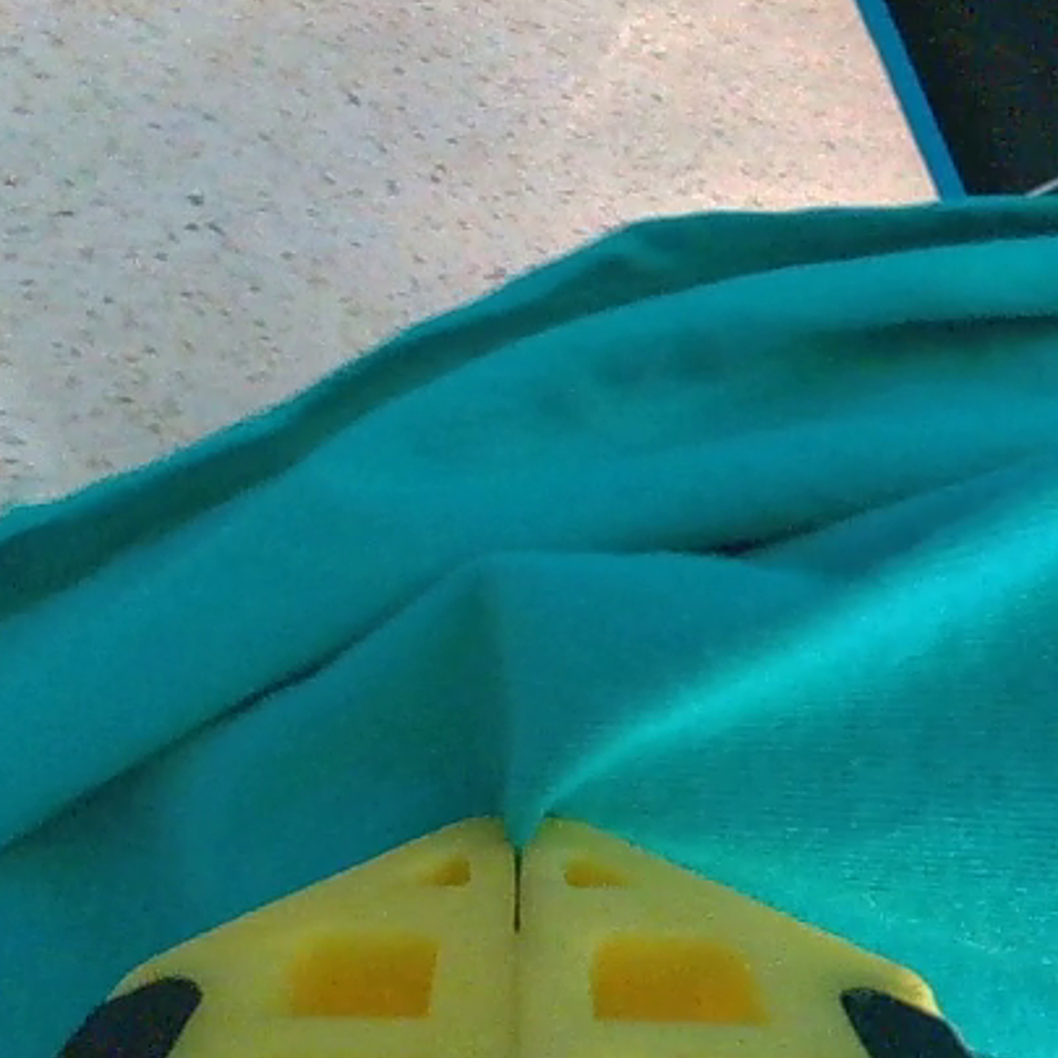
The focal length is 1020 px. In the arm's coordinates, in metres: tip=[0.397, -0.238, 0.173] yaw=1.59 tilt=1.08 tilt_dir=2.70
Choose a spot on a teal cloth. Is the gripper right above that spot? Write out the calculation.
Teal cloth: pixel (873, 562)
Going straight down, the gripper lands at: (28, 922)
Gap right in the picture ~ 0.022 m
Gap up in the picture ~ 0.029 m
Picture right, in the arm's axes = (cos(yaw), sin(yaw)) = (cos(1.59), sin(1.59)) = (-0.019, 1.000)
Picture up, in the arm's axes = (-sin(yaw), cos(yaw)) = (-1.000, -0.019)
Move = gap right * picture right + gap up * picture up = 0.022 * (-0.019, 1.000) + 0.029 * (-1.000, -0.019) = (-0.029, 0.021) m
New position = tip + move = (0.397, -0.238) + (-0.029, 0.021) = (0.368, -0.217) m
Distance to move = sqrt((-0.029)**2 + 0.021**2) = 0.036 m
Lined up (within 0.02 m)? 0.036 >= 0.02, so no
